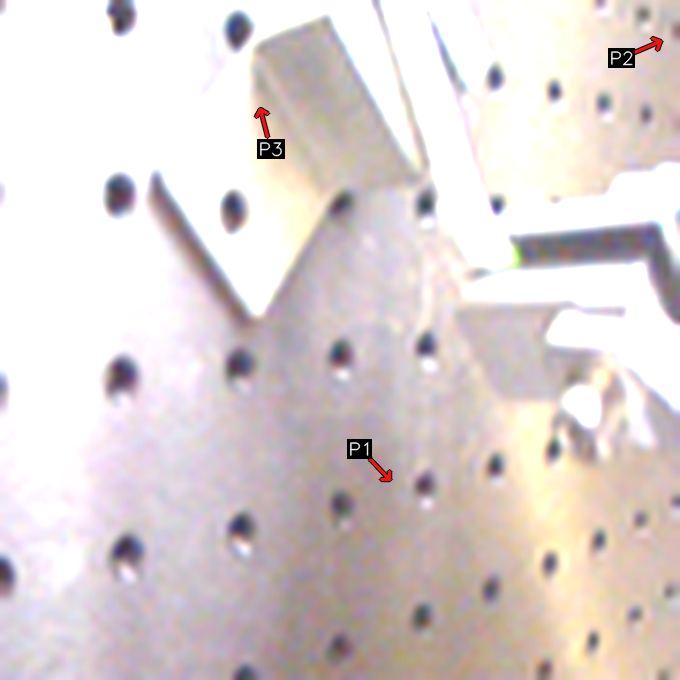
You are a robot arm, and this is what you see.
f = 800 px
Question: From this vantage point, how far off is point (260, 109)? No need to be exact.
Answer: Roughly 15cm.

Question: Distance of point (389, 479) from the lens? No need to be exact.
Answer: I'd estimate 18cm.

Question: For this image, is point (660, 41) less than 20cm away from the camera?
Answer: no

